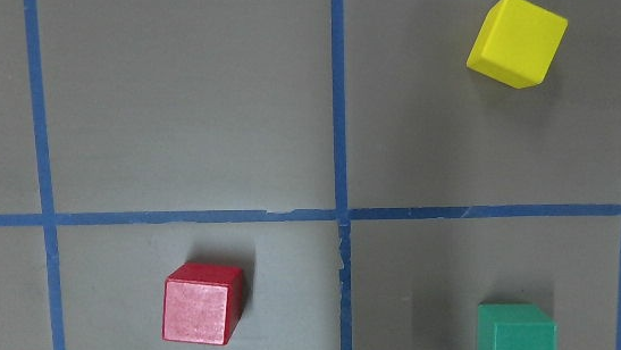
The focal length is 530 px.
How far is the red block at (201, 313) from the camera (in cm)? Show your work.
Physical size ≈ 6.2 cm
Endpoints: (199, 343), (206, 265)
Size in the image = √((206 − 199)² + (343 − 265)²) = 78 px
Distance from the camera = focal length × physical size / size in the image = 530 × 6.2 / 78 = 42.1 cm
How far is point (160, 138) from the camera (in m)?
0.42
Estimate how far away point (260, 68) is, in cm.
41.9
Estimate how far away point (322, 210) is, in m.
0.43
